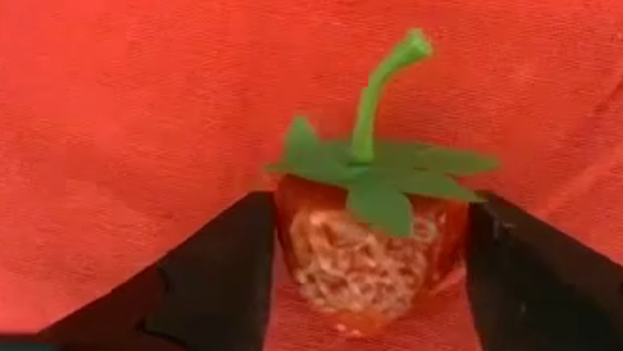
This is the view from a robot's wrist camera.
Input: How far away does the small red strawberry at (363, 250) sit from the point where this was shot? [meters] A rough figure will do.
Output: 0.10 m
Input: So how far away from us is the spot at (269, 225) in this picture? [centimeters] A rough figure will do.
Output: 9 cm
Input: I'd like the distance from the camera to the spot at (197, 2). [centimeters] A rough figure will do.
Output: 11 cm
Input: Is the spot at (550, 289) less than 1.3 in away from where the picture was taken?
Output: no
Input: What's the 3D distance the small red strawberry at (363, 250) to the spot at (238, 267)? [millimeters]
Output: 24 mm
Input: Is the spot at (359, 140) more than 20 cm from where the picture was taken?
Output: no
